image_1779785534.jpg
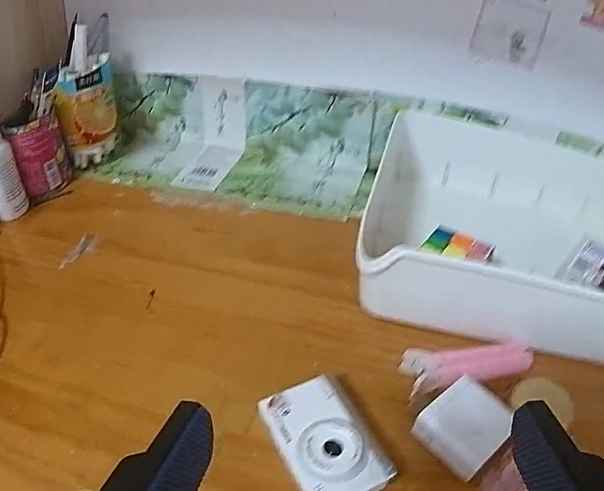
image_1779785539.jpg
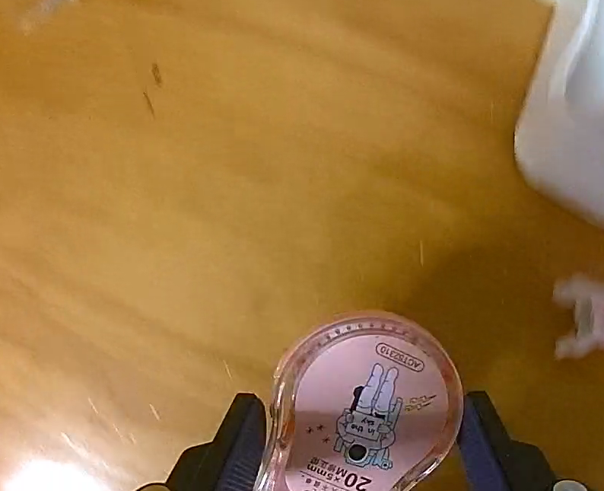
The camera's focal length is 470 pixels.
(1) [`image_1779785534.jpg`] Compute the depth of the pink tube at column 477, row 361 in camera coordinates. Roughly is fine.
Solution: 13 inches
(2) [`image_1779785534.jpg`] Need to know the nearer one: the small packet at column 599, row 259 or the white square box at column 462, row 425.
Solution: the white square box
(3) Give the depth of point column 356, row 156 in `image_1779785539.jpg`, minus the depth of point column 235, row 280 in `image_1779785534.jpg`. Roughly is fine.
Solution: -8 inches
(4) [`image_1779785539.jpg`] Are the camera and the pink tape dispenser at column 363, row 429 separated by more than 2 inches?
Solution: yes
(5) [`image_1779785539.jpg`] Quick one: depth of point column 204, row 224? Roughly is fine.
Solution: 9 inches
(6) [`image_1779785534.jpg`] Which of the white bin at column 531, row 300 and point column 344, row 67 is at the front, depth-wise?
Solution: the white bin at column 531, row 300
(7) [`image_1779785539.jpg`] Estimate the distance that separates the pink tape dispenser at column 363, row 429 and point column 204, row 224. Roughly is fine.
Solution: 5 inches
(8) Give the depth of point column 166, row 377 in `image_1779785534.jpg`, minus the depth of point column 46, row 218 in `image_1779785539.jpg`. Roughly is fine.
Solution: 5 inches
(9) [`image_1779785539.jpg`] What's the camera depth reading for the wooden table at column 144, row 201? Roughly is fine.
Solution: 9 inches
